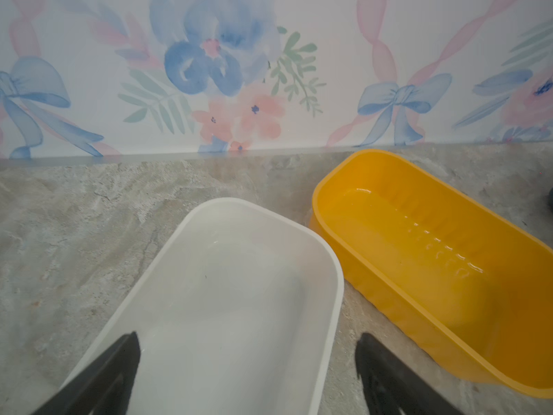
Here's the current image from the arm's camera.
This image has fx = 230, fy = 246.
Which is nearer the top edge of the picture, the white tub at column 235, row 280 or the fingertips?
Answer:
The white tub at column 235, row 280
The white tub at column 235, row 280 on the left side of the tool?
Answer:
Yes
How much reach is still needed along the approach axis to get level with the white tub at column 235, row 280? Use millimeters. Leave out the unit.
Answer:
142
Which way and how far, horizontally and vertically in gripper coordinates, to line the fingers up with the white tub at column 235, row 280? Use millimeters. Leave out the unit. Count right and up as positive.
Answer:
(-10, -95)
